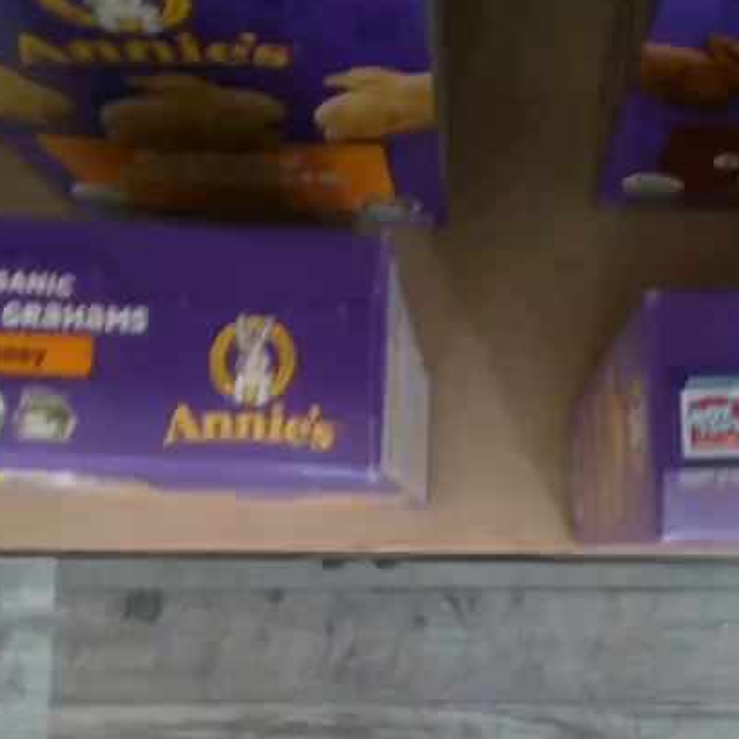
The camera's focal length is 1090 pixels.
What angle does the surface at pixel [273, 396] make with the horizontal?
~2°
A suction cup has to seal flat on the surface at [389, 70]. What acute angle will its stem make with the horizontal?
~4°
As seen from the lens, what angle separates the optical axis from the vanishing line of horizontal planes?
~80°
